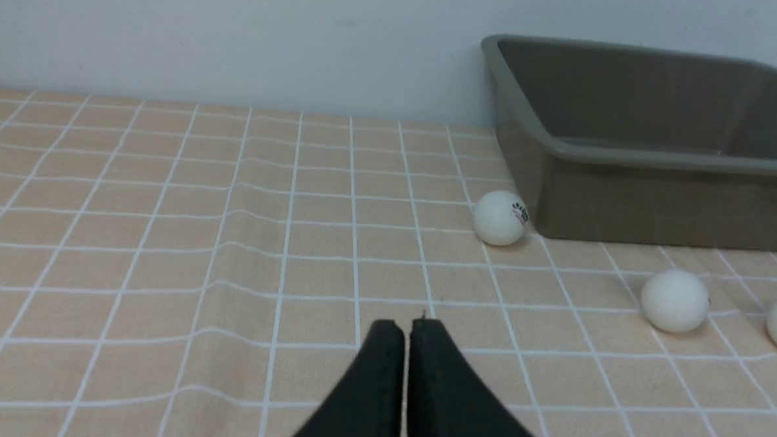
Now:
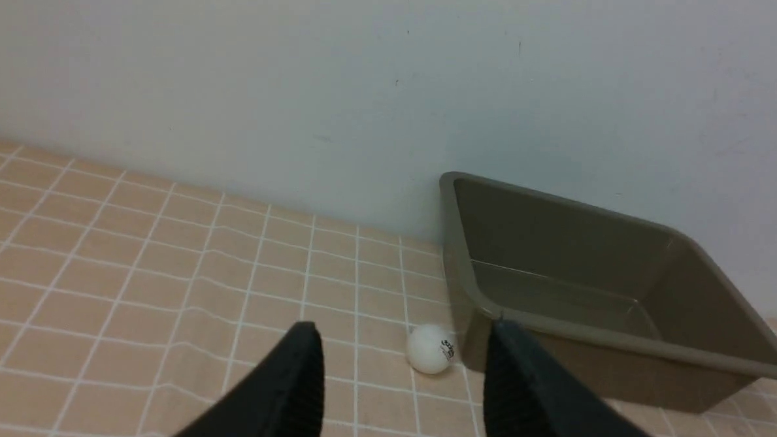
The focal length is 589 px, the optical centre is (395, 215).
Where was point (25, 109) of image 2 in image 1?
[31, 51]
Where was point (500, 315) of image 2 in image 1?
[578, 153]
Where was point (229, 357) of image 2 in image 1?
[282, 253]
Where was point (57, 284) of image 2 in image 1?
[88, 207]
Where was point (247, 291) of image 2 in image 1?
[291, 192]
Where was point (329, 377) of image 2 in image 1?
[393, 261]
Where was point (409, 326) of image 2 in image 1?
[472, 205]
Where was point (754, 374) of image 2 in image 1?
out of view
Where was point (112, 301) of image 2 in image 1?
[148, 217]
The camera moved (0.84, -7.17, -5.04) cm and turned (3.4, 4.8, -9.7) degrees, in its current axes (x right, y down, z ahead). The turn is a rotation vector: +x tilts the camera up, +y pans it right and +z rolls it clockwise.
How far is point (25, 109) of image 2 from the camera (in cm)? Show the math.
In image 1: (31, 51)
Lens distortion: small
With the camera's turn undone = (31, 51) rotated by (-3.4, -4.8, 9.7) degrees = (-1, 15)
Disparity in y = 15 - 109 = -94 px
Pixels from centre = 15 - 215 = -200 px
Depth = (focal length · move down - pixels from centre · move ahead) / disparity = (589 · (-7.17) - (-200) · (-5.04)) / (-94) = (-4223.13 - 1008) / (-94) = -5231.13 / (-94) = 55.7 cm
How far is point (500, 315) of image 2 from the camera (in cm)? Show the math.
In image 1: (578, 153)
Lens distortion: small
With the camera's turn undone = (578, 153) rotated by (-3.4, -4.8, 9.7) degrees = (530, 216)
Disparity in y = 216 - 315 = -99 px
Pixels from centre = 216 - 215 = 1 px
Depth = (focal length · move down - pixels from centre · move ahead) / disparity = (589 · (-7.17) - 1 · (-5.04)) / (-99) = (-4223.13 - (-5.04)) / (-99) = -4218.09 / (-99) = 42.6 cm
